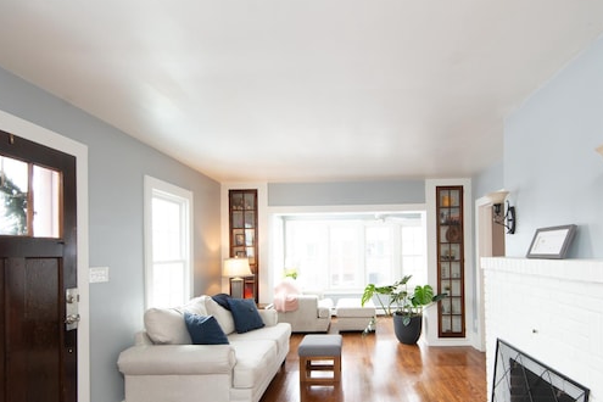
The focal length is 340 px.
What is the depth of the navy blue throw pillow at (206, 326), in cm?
290.2
